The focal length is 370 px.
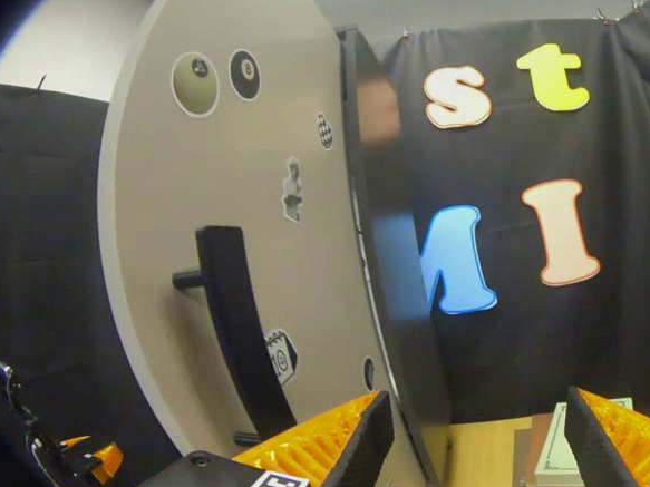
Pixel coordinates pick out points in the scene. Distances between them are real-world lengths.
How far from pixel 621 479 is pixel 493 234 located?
80.8 centimetres

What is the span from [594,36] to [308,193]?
3.521 feet

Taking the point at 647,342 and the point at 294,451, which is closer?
the point at 294,451

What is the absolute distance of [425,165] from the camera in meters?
0.859

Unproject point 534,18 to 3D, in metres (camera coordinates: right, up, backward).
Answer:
(0.582, 0.875, -0.809)

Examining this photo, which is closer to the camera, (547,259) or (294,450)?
(294,450)

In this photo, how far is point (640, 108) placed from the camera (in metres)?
0.586

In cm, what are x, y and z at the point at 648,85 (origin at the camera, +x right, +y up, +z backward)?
(78.6, 51.3, -55.7)

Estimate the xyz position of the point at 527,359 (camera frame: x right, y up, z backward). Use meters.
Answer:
(0.471, -0.332, -0.720)

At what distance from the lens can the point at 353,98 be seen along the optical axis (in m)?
0.437

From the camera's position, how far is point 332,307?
0.344m

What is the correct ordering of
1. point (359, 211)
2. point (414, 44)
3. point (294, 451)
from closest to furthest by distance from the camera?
point (294, 451), point (359, 211), point (414, 44)

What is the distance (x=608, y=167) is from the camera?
65.7cm

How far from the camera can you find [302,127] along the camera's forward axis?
34.2 centimetres

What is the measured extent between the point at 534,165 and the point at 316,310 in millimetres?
738

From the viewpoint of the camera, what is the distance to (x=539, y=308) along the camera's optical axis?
0.720 m

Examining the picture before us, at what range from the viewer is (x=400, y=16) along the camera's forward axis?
0.986 meters

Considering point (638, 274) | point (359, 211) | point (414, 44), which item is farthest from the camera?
point (414, 44)

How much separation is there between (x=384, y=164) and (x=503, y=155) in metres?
0.443

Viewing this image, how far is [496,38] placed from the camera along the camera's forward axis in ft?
2.700

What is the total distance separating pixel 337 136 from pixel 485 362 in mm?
695

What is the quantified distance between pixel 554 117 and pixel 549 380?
79.5cm

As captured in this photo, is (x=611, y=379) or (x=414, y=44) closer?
(x=611, y=379)
